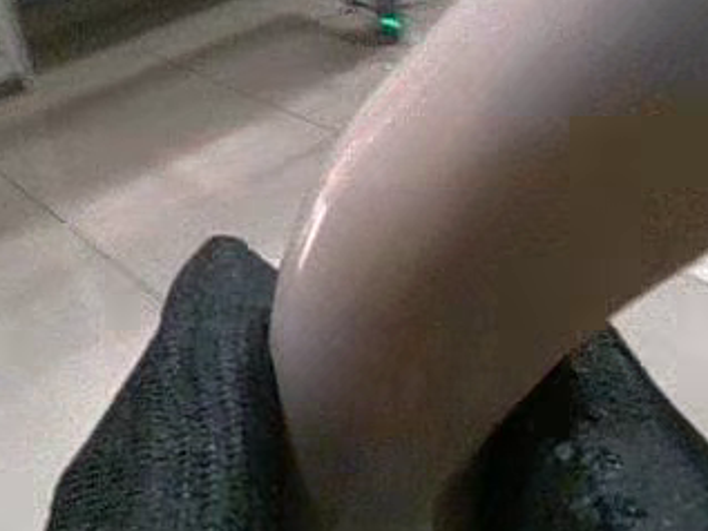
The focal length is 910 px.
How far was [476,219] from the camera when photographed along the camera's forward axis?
0.195ft

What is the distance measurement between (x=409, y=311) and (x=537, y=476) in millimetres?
15

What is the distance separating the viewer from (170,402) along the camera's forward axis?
0.204 feet

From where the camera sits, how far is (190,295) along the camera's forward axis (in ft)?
0.25

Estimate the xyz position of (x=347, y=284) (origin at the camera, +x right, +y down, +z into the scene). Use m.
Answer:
(-0.001, 0.001, 0.064)

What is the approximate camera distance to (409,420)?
6.9 cm

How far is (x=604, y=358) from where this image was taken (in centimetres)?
7.2

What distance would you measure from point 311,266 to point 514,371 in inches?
0.64

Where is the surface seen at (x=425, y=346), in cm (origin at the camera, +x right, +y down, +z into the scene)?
(0.5, 0.6, 6.5)

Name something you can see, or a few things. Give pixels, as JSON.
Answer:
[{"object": "dustpan handle", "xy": [617, 114]}]

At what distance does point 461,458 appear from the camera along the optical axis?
0.07 metres

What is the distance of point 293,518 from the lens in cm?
7.3

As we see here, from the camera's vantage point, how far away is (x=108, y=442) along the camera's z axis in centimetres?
6.3

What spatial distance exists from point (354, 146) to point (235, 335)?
0.056 feet
